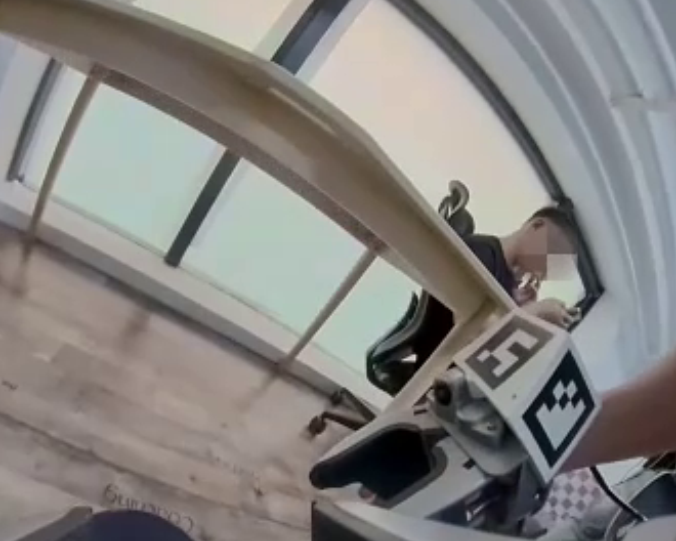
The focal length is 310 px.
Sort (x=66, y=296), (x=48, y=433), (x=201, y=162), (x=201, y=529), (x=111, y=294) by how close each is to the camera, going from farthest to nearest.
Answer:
(x=201, y=162)
(x=111, y=294)
(x=66, y=296)
(x=201, y=529)
(x=48, y=433)

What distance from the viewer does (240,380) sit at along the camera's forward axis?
3.495 feet

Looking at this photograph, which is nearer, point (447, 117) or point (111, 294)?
point (111, 294)

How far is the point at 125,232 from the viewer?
4.327 ft

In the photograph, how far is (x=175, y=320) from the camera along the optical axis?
1105mm

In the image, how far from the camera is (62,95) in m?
1.06

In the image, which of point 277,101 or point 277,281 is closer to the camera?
point 277,101

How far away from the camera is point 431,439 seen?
0.719 feet

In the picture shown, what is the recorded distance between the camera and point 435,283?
67.7 centimetres

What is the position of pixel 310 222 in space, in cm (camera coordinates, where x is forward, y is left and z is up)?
(159.4, 12.9, 23.8)

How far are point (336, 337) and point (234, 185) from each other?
0.99m

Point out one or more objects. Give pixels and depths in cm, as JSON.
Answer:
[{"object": "light wooden desk", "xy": [238, 99], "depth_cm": 43.6}]

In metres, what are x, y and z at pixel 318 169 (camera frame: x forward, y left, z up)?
(0.513, 0.025, 0.161)

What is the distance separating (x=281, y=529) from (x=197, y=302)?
3.060 feet

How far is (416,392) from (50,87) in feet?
6.23

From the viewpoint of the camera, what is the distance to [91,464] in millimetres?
379

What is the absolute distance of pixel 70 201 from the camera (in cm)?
118.7

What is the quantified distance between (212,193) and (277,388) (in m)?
0.94
